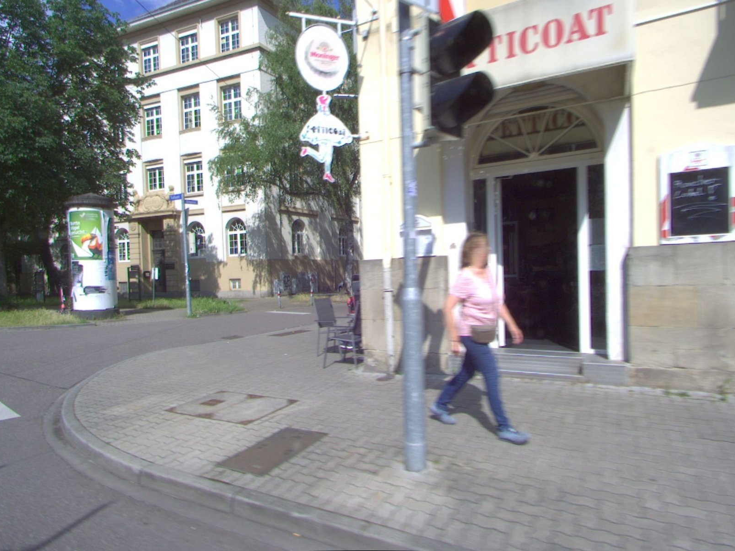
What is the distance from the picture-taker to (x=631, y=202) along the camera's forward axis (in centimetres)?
500

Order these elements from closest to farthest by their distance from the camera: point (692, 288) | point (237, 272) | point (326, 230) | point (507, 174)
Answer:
point (692, 288) → point (507, 174) → point (237, 272) → point (326, 230)

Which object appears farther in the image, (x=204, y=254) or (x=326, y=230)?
(x=326, y=230)

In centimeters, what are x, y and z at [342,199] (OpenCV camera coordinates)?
(-125, -352, 2197)

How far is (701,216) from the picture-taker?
15.0 ft

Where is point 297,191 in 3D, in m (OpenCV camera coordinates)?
(-3.76, -4.35, 24.21)

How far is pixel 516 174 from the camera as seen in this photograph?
5936 millimetres

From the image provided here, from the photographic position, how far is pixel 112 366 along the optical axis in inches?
308

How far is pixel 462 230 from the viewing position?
5902 mm

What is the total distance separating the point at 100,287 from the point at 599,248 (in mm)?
16215

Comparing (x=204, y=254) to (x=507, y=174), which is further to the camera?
(x=204, y=254)

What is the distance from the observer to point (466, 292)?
384 centimetres

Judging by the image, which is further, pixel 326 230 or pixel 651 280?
pixel 326 230

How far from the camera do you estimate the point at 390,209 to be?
6172mm

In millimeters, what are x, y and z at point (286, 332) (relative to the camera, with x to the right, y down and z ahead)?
(-2315, 1554, 12785)

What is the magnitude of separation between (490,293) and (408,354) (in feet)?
8.16

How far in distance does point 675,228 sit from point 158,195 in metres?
31.7

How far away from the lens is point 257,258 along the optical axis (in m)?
27.9

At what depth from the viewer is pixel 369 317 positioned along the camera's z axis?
6.39 m

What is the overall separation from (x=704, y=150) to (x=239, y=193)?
22.2 metres

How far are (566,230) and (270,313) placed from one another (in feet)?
37.5

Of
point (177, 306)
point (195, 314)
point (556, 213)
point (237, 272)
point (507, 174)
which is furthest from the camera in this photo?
point (237, 272)

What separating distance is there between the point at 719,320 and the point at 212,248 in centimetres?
2825
